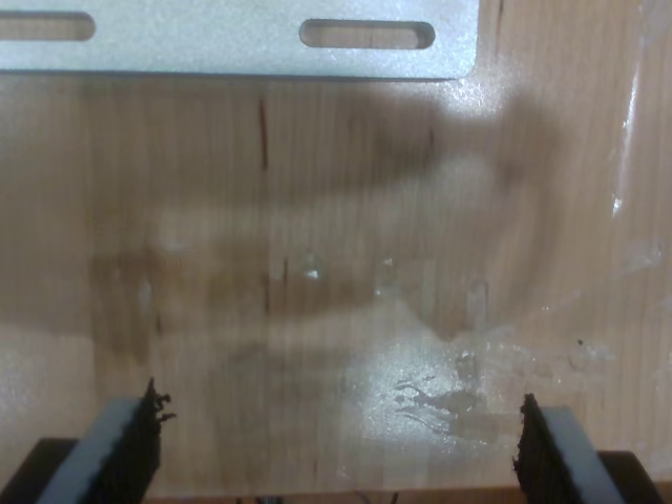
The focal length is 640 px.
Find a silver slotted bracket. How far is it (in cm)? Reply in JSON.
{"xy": [234, 37], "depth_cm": 14.6}
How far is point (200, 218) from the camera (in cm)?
15.8
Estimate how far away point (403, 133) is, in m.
0.16
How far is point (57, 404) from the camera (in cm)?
16.4
